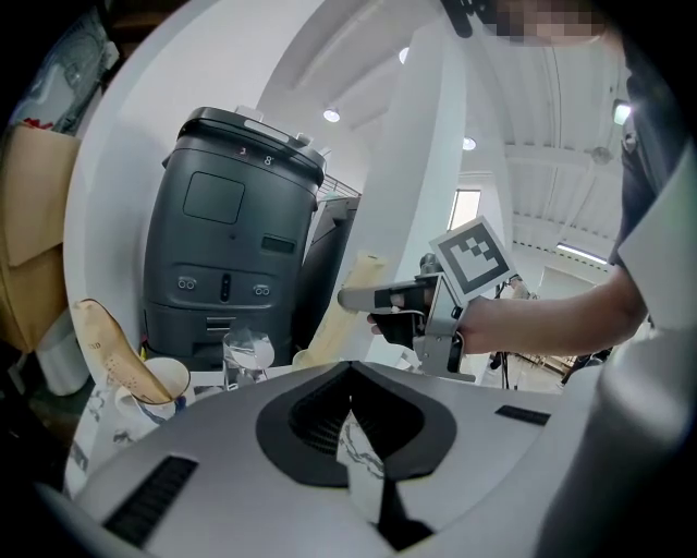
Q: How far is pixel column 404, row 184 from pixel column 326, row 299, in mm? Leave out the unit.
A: 657
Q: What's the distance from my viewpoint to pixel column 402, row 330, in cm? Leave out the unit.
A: 21.0
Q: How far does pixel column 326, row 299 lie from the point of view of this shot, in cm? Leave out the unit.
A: 87.3
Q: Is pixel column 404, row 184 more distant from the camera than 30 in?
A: No.
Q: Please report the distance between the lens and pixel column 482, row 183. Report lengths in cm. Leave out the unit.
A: 362.9
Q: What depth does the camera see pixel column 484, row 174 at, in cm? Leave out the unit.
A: 340.8
